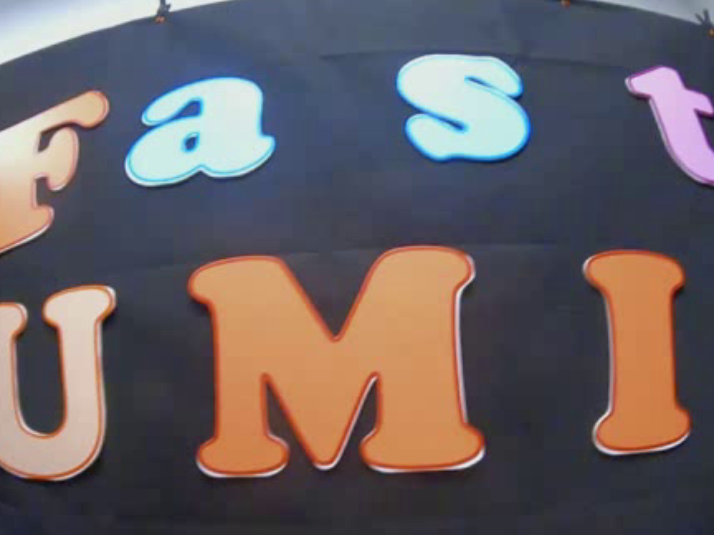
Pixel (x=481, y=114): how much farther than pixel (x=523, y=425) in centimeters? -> 14.5
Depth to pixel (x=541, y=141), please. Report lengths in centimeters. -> 75.2
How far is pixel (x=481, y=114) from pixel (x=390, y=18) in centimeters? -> 28.2
